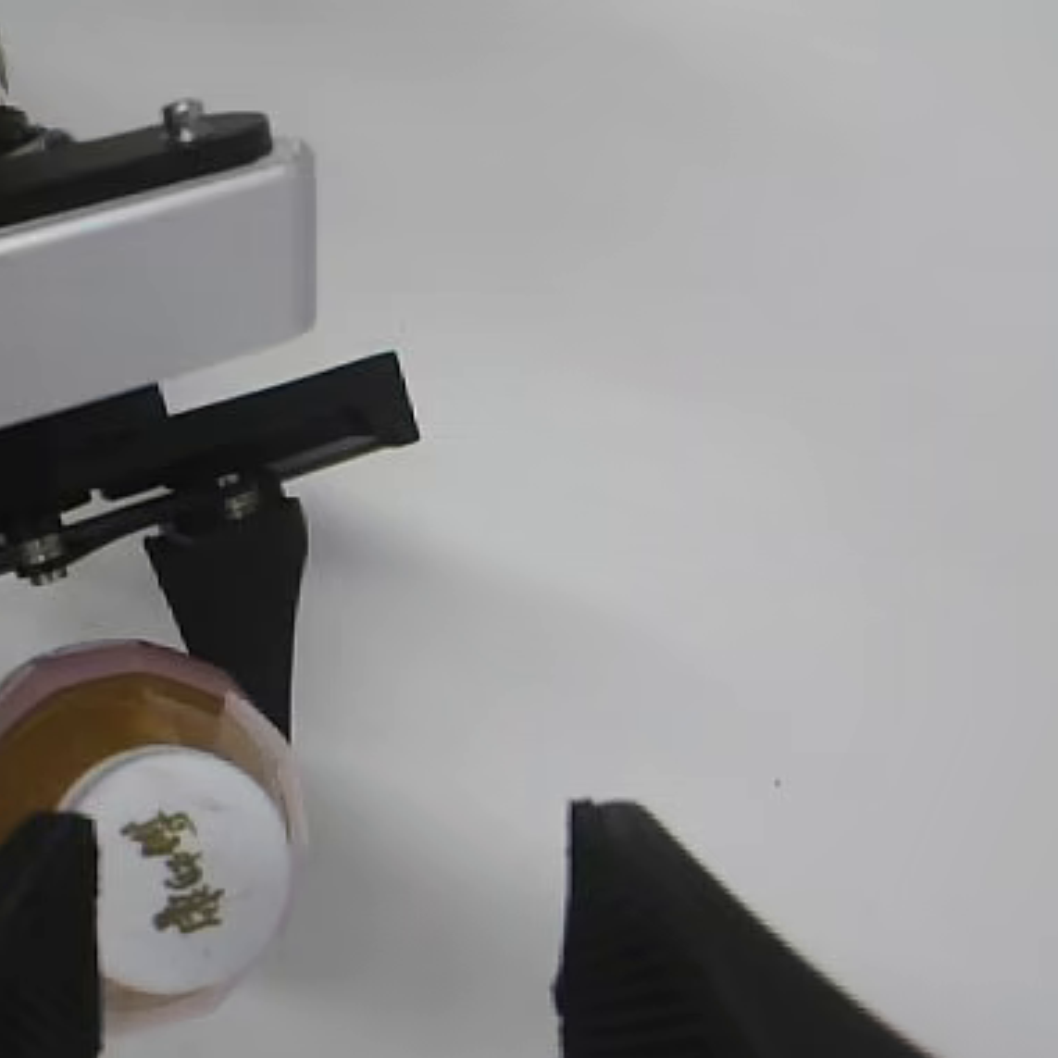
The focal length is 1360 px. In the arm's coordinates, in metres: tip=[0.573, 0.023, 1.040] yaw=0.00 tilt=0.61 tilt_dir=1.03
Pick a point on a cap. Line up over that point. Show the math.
Cap: at (179, 884)
Spot straight below the gripper: (212, 863)
Gap right in the image ~ -0.004 m
Gap up in the image ~ -0.002 m
Image right, in the arm's axes = (cos(yaw), sin(yaw)) = (cos(0.00), sin(0.00)) = (1.000, 0.000)
Image up, in the arm's axes = (-sin(yaw), cos(yaw)) = (0.000, 1.000)
Move = gap right * image right + gap up * image up = -0.004 * (1.000, 0.000) + (-0.002) * (0.000, 1.000) = (-0.004, -0.002) m
Target = tip + move = (0.573, 0.023) + (-0.004, -0.002) = (0.569, 0.021) m
Length of the move = sqrt((-0.004)**2 + (-0.002)**2) = 0.004 m
Already lined up (within 0.02 m)? 0.004 < 0.02, so yes
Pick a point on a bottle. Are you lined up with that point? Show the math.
Bottle: at (15, 765)
Spot straight below the gripper: (212, 863)
Gap right in the image ~ -0.017 m
Gap up in the image ~ 0.011 m
Image right, in the arm's axes = (cos(yaw), sin(yaw)) = (cos(0.00), sin(0.00)) = (1.000, 0.000)
Image up, in the arm's axes = (-sin(yaw), cos(yaw)) = (0.000, 1.000)
Move = gap right * image right + gap up * image up = -0.017 * (1.000, 0.000) + 0.011 * (0.000, 1.000) = (-0.017, 0.011) m
Target = tip + move = (0.573, 0.023) + (-0.017, 0.011) = (0.556, 0.034) m
Length of the move = sqrt((-0.017)**2 + 0.011**2) = 0.02025 m
Lined up (within 0.02 m)? 0.02025 >= 0.02, so no
